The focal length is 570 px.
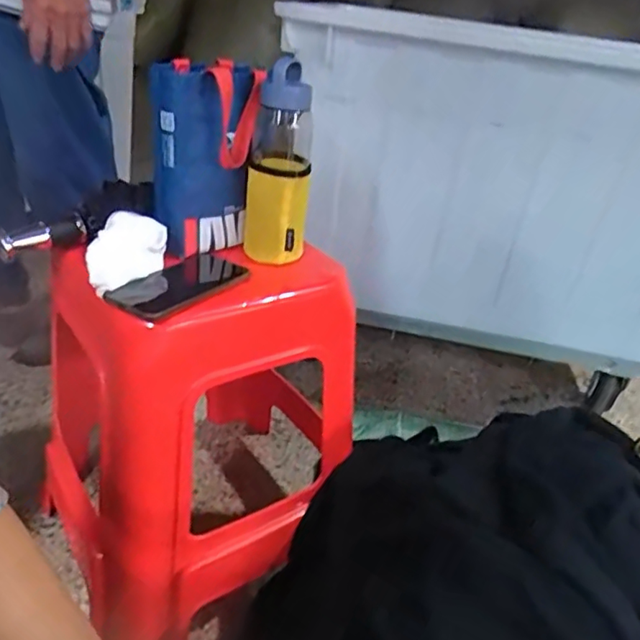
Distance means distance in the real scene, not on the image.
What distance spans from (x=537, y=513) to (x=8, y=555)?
1.517ft

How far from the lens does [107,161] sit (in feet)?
3.415

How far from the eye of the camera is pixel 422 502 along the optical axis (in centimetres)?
60.9

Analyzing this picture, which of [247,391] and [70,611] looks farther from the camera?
[247,391]

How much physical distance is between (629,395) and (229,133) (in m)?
1.137

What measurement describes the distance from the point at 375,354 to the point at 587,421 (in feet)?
2.253

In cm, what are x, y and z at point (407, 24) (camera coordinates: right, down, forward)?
(21.5, -72.7, 139.9)

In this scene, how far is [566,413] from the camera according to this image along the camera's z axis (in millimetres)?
771

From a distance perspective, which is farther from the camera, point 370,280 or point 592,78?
point 370,280

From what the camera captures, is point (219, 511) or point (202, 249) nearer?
point (202, 249)

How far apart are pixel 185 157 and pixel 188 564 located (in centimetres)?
48.0

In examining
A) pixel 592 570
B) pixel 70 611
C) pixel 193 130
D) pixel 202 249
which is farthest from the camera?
pixel 202 249

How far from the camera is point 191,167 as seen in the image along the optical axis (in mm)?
633

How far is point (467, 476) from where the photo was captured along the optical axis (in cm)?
60.9

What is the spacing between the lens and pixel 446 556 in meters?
0.584

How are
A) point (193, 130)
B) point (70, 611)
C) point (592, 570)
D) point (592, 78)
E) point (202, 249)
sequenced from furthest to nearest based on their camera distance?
point (592, 78), point (202, 249), point (193, 130), point (592, 570), point (70, 611)

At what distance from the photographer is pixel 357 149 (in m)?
1.024

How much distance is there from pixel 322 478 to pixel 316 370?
516 mm

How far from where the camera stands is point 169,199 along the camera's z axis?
2.111ft

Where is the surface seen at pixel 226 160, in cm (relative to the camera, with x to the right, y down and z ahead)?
(-10.3, -17.5, 62.0)

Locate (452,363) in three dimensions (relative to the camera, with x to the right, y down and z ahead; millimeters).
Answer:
(329, 108, 1407)

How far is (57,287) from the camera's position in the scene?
2.191 feet

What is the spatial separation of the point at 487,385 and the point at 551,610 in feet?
2.740
